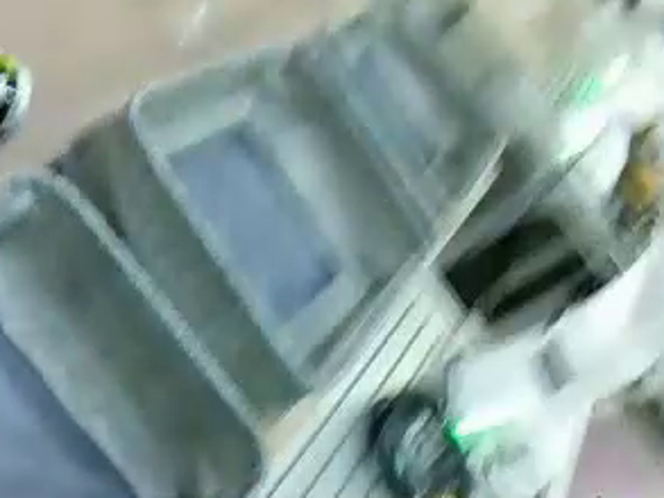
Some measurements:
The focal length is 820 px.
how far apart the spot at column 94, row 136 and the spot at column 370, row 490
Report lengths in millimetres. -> Roughly 514 millimetres.
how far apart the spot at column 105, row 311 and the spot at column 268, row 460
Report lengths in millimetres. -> Roughly 130 millimetres.
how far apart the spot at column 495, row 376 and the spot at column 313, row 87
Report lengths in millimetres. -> Roughly 457 millimetres.
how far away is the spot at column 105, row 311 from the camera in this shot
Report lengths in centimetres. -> I'd say 47.1 centimetres.
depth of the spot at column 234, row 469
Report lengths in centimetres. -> I'd estimate 46.6 centimetres.
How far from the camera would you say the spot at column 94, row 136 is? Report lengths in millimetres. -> It's 500 millimetres away.
